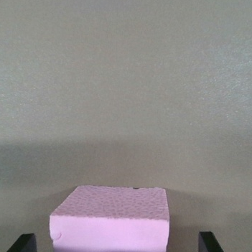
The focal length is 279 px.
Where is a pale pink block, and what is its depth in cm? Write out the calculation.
Pixel: (110, 220)
Endpoints: (52, 246), (166, 246)
Apparent span = 166 - 52 = 114 px
Physical span ≈ 5.2 cm
Distance = focal length · physical span / apparent span = 279 · 5.2 / 114 = 12.7 cm
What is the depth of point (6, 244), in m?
0.193
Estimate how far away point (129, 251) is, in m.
0.124
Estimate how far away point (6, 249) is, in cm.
19.3
